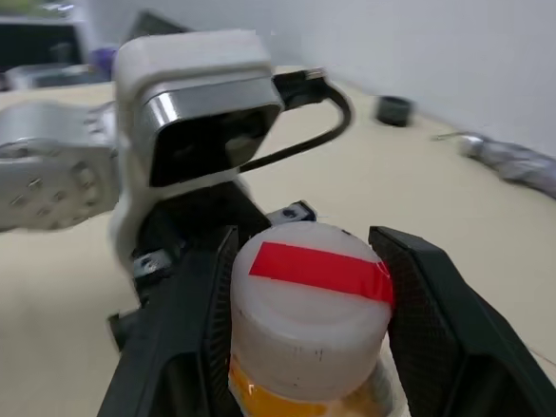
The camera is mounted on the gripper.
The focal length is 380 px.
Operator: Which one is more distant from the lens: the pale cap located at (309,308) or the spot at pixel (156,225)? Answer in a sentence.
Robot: Of the pale cap located at (309,308) and the spot at pixel (156,225), the more remote from the camera is the spot at pixel (156,225).
